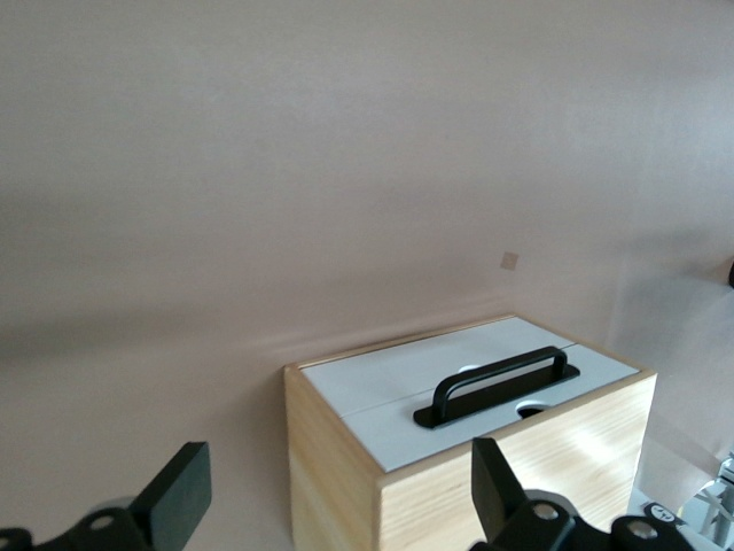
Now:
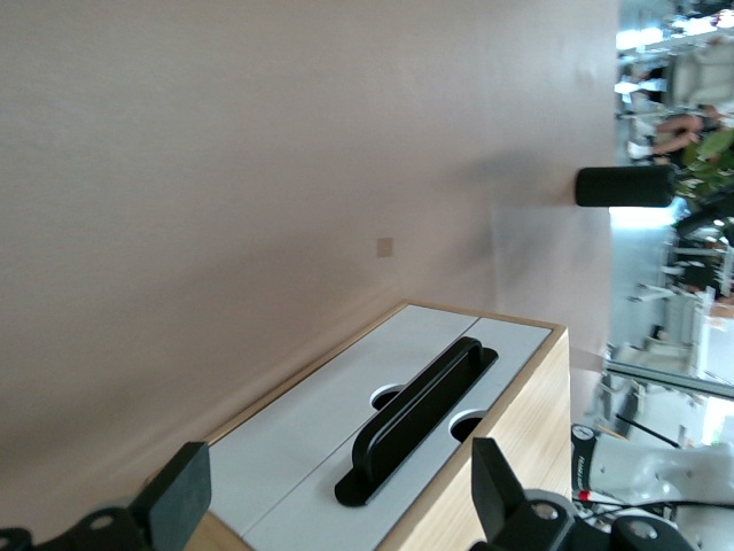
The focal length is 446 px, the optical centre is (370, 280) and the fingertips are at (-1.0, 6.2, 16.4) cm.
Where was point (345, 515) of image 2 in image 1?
[416, 430]
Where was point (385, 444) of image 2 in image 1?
[461, 399]
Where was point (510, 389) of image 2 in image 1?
[580, 399]
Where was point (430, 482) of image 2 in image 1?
[487, 433]
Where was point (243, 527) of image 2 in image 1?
[343, 413]
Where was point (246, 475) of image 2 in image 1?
[352, 386]
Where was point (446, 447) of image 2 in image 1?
[509, 417]
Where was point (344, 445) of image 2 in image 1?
[430, 391]
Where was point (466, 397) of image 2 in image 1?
[539, 392]
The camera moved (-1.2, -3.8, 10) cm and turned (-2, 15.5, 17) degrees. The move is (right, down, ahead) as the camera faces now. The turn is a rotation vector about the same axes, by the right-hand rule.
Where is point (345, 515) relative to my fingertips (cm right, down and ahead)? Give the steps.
Match in image 1: (416, 430)
Lens distortion: small
Corrected for the turn = (416, 430) rotated by (2, -15.5, -17) degrees = (336, 410)
Parallax in y = 410 − 515 = -105 px
Pixels from centre = 410 − 280 = 130 px
Depth = (focal length × move down − pixels from centre × move ahead) ÷ parallax = (446 × (-3.8) − 130 × 10) ÷ (-105) = (-1694.8 − 1300) ÷ (-105) = -2994.8 ÷ (-105) = 28.5 cm
Right of the camera ≈ -1.6 cm
Down from the camera ≈ 15.2 cm
From the fingertips = (right, down, depth) − fingertips = (-1.6, 15.2, 28.5) − (-1.0, 6.2, 16.4) = (-0.6, 9.0, 12.1) cm
Between the fingers? no
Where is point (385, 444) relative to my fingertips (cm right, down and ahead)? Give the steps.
Match in image 1: (461, 399)
Lens distortion: small
Corrected for the turn = (461, 399) rotated by (2, -15.5, -17) degrees = (368, 366)
Parallax in y = 366 − 444 = -78 px
Pixels from centre = 366 − 280 = 86 px
Depth = (focal length × move down − pixels from centre × move ahead) ÷ parallax = (446 × (-3.8) − 86 × 10) ÷ (-78) = (-1694.8 − 860) ÷ (-78) = -2554.8 ÷ (-78) = 32.8 cm
Right of the camera = (x − centre x) × depth ÷ focal length = (385 − 370) × 32.8 ÷ 446 = 1.1 cm
Down from the camera = (y − centre y) × depth ÷ focal length = (444 − 280) × 32.8 ÷ 446 = 12.1 cm
From the fingertips = (right, down, depth) − fingertips = (1.1, 12.1, 32.8) − (-1.0, 6.2, 16.4) = (2.1, 5.9, 16.4) cm
Between the fingers? no
